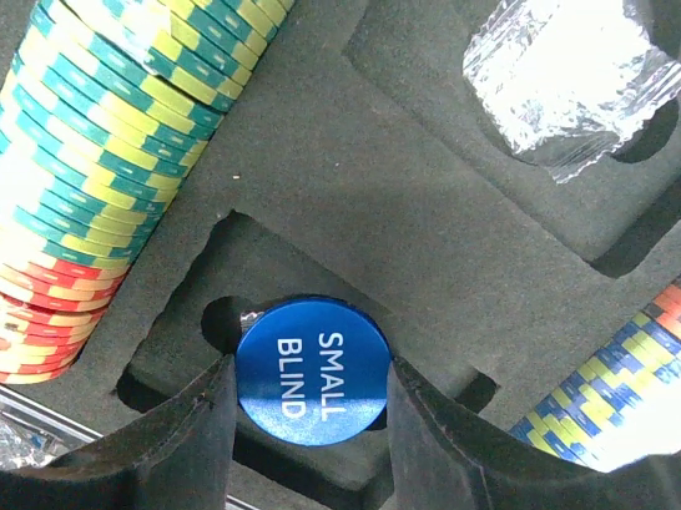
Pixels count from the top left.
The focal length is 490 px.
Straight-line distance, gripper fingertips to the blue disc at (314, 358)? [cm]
1.2 centimetres
